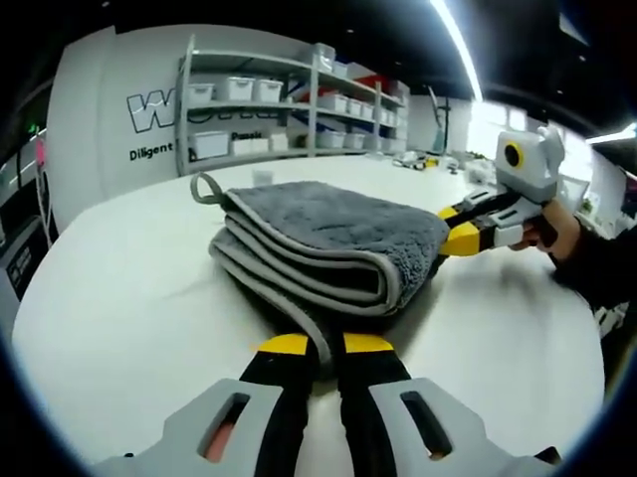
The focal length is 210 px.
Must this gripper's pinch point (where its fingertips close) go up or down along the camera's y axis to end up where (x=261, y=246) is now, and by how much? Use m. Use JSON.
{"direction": "up", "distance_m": 0.045}

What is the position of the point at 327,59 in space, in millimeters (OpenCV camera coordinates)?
(81, -2481, 2146)

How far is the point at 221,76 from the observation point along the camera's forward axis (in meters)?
1.786

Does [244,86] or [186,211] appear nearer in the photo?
[186,211]

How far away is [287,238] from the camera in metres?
0.116

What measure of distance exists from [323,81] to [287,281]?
342.6cm

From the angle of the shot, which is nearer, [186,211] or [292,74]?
[186,211]

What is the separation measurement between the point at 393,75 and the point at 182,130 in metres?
4.791

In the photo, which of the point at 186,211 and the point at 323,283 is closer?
the point at 323,283

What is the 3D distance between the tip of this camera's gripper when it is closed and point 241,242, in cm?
7.3

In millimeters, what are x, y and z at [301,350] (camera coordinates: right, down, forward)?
(-10, 52, 88)

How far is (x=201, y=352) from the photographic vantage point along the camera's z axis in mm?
110

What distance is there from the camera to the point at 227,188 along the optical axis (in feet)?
1.614

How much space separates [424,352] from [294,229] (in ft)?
0.400

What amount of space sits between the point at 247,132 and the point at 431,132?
15.395 feet

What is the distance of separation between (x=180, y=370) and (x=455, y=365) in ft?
0.601

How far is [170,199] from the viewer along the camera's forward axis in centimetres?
42.3

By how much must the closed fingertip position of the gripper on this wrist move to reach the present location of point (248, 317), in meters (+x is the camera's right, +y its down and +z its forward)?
(-0.053, 0.010, 0.020)

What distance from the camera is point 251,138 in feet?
8.263

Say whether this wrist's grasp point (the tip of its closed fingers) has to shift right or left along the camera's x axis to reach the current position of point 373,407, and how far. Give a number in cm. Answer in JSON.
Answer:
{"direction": "right", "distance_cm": 2.1}

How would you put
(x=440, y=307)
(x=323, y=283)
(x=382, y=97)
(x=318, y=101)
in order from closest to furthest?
(x=323, y=283) → (x=440, y=307) → (x=318, y=101) → (x=382, y=97)

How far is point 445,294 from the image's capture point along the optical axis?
172 millimetres

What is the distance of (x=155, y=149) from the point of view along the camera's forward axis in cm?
165.2

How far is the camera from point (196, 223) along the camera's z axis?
0.295 meters

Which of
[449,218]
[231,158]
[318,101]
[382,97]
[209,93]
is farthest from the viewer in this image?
[382,97]

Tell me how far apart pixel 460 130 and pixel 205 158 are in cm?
613.4

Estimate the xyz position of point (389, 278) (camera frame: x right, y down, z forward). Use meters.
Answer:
(0.030, 0.018, 0.088)
